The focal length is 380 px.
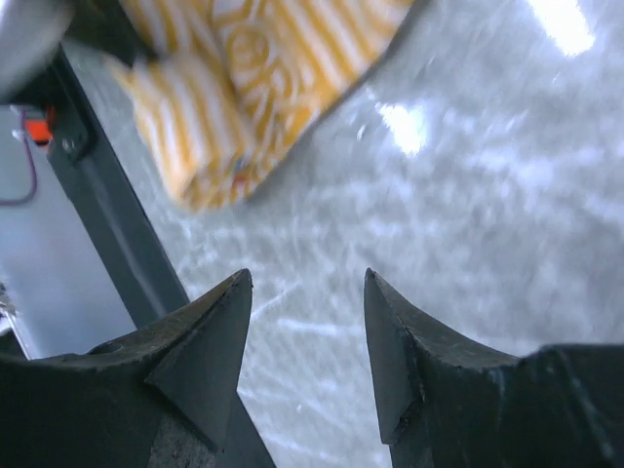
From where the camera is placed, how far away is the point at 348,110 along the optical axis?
0.809 feet

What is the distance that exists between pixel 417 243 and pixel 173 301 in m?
0.283

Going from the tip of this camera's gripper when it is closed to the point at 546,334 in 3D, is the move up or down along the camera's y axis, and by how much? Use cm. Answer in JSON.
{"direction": "down", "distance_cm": 4.0}

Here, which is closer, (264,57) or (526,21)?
(526,21)

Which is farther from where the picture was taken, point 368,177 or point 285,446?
point 285,446

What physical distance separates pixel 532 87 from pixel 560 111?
0.018 m

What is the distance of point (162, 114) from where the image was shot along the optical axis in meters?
0.250

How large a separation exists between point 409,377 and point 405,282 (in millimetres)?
187

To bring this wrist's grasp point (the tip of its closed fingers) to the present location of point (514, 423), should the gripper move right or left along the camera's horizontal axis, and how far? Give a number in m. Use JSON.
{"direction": "right", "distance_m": 0.026}

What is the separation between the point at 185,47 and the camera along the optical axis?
26.5 centimetres

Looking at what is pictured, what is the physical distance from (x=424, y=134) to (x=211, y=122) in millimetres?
134

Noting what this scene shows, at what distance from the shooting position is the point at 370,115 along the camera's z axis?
23.9 cm

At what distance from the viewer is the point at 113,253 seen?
0.448 m

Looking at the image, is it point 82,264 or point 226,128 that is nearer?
point 226,128

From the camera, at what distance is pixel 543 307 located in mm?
211

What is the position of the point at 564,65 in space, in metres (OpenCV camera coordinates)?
(0.117, -0.079, 0.181)

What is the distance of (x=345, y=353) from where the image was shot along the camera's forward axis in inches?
11.70

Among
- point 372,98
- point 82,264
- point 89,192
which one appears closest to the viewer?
point 372,98

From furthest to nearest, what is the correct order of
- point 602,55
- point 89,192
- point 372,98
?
point 89,192, point 372,98, point 602,55

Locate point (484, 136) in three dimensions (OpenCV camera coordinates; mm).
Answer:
(89, -52, 207)

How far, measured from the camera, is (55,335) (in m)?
0.630

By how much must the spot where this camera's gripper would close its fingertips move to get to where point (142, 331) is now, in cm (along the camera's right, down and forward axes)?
(-3.6, 0.5, -6.0)

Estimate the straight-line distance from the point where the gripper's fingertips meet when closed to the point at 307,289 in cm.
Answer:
15.6

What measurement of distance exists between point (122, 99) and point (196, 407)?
0.377m

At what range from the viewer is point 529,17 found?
0.183 m

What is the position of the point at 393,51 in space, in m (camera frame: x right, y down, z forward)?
(0.043, -0.106, 0.222)

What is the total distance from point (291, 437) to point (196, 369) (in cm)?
31.9
